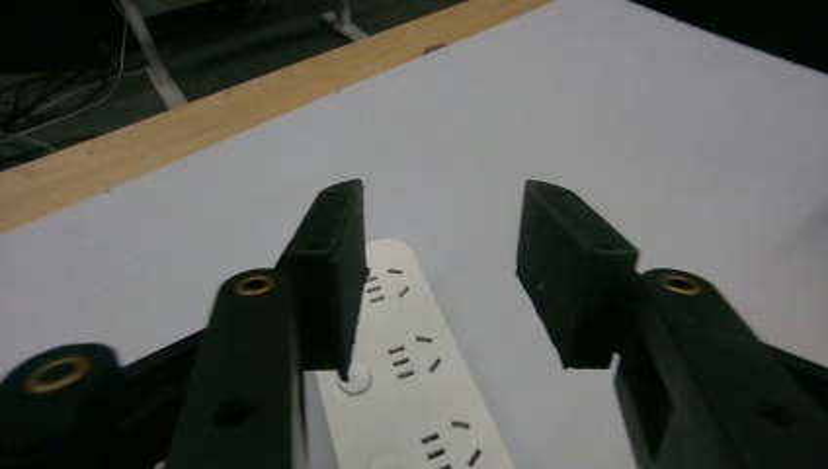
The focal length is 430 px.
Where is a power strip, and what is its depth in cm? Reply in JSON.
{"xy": [409, 419], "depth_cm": 18.2}
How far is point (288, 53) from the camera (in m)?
1.655
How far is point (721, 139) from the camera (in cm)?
36.0
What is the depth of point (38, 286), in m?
0.255
